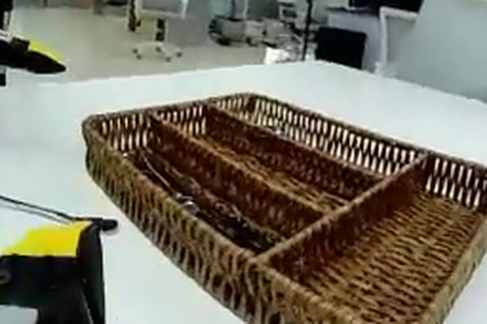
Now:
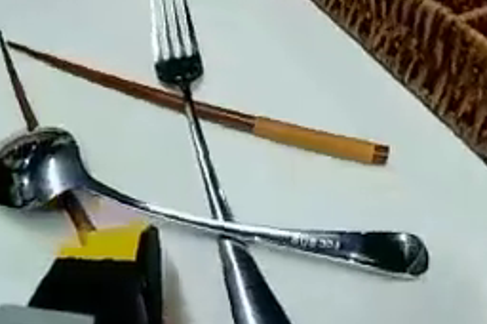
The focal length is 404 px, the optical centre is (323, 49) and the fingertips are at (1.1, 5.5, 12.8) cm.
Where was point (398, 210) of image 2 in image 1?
out of view
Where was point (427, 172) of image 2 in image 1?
out of view
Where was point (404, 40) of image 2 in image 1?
[222, 276]
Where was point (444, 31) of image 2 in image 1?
[248, 272]
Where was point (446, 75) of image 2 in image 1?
[260, 304]
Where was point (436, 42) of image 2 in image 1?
[245, 280]
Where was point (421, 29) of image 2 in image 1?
[231, 269]
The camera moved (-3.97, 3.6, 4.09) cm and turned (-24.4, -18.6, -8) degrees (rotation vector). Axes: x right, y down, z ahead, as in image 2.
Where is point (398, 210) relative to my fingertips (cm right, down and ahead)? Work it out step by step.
In image 1: out of view, so can't triangulate
Depth ≈ 15.7 cm
Right of the camera ≈ 3.1 cm
Down from the camera ≈ 6.7 cm
From the fingertips = (right, down, depth) - fingertips = (3.1, 6.7, 15.7) - (1.1, 5.5, 12.8) = (2.0, 1.2, 2.9) cm
Between the fingers? no
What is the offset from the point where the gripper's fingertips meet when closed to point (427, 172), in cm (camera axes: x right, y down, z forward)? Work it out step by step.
In image 1: out of view, so can't triangulate
Depth ≈ 17.6 cm
Right of the camera ≈ 4.8 cm
Down from the camera ≈ 5.7 cm
From the fingertips = (right, down, depth) - fingertips = (4.8, 5.7, 17.6) - (1.1, 5.5, 12.8) = (3.7, 0.2, 4.8) cm
Between the fingers? no
